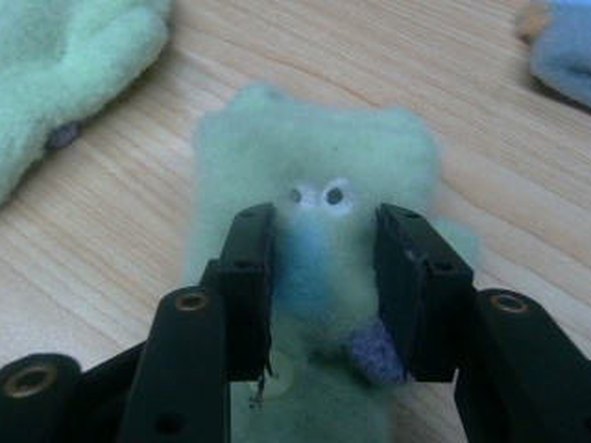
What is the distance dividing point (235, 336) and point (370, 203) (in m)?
0.044

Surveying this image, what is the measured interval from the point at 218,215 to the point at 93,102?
7.0cm

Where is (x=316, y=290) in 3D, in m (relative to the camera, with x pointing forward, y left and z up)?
(0.090, -0.005, -0.015)

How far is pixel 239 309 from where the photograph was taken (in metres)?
0.070

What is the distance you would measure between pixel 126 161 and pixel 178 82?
38 millimetres

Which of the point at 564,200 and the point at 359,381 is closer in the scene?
the point at 359,381

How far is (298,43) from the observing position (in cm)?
16.0

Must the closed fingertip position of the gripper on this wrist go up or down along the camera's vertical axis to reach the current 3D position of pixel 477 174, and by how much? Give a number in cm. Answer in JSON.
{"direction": "up", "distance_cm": 2.2}

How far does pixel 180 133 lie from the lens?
140mm

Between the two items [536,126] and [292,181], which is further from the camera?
[536,126]

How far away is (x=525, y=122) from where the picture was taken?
14.6cm

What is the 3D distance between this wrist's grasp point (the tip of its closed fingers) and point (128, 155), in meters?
0.073

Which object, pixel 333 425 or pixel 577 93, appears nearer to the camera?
pixel 333 425

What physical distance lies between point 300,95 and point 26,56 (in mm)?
91

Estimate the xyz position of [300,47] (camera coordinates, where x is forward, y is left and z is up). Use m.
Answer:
(0.159, -0.002, 0.069)

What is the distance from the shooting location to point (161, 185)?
0.131m

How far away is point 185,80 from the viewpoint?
151 mm

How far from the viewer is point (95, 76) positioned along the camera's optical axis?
5.05 inches

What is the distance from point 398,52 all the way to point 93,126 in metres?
0.119

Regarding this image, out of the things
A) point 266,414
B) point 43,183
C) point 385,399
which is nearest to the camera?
point 266,414

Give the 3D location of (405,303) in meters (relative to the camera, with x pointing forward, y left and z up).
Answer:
(0.076, -0.021, -0.016)

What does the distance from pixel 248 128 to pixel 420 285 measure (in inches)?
2.14

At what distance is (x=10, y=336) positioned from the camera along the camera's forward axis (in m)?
0.110

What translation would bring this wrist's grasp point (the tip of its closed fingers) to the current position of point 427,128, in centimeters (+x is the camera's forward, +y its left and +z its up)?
(3.1, -4.1, 4.0)

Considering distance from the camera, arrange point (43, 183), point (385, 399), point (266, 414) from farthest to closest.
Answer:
point (43, 183) > point (385, 399) > point (266, 414)

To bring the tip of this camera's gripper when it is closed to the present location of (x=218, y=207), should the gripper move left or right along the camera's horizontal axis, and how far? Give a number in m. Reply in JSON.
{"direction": "left", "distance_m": 0.025}

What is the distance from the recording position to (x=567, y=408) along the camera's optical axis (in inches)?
1.86
